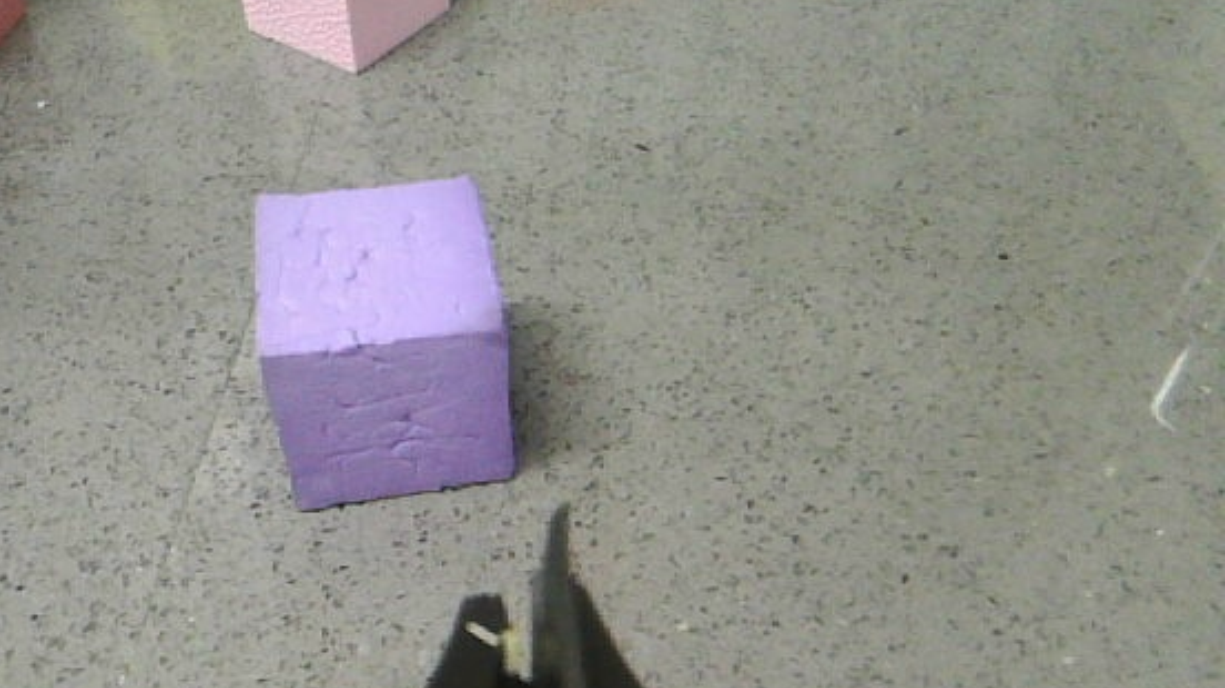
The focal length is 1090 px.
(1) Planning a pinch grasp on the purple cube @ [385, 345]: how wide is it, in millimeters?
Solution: My estimate is 56 mm.
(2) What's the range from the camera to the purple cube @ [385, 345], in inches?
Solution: Maybe 10 in.
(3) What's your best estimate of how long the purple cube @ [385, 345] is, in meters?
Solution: I'd say 0.08 m.
